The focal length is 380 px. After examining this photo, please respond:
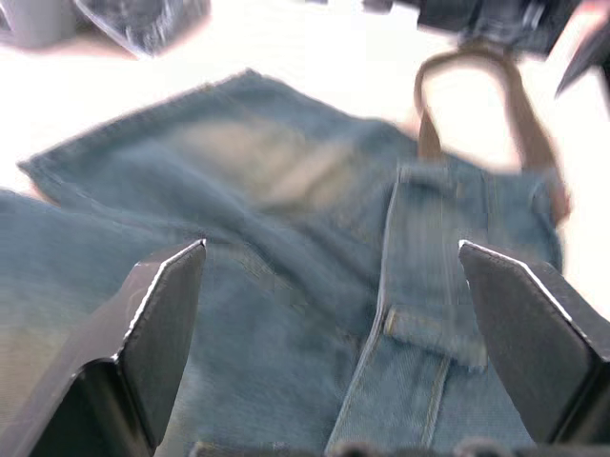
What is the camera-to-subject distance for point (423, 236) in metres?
0.267

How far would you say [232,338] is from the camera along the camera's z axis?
0.683 feet

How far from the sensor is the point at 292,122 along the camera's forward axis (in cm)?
38.0

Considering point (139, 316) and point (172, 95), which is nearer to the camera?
point (139, 316)

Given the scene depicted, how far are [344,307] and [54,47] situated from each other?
0.443 metres

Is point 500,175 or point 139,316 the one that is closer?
point 139,316

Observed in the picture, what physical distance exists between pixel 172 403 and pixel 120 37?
467 mm

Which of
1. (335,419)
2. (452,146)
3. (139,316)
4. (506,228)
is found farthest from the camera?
(452,146)

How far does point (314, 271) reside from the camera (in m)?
0.244

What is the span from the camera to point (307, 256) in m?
0.251

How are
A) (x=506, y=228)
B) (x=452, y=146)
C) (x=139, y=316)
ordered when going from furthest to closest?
(x=452, y=146) → (x=506, y=228) → (x=139, y=316)

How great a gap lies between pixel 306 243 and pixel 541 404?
196mm

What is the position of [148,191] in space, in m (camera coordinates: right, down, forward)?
(-0.116, -0.026, 0.279)

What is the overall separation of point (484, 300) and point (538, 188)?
0.268 m

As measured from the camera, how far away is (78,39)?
0.447 m

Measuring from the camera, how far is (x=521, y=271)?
0.077 meters

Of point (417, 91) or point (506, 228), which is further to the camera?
point (417, 91)

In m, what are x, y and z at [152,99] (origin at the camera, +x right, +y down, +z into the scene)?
(-0.154, -0.129, 0.382)

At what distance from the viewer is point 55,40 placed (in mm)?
423

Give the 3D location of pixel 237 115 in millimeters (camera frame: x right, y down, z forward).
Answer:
(-66, -110, 374)

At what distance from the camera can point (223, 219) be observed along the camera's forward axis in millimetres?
265

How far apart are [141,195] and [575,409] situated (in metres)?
0.273
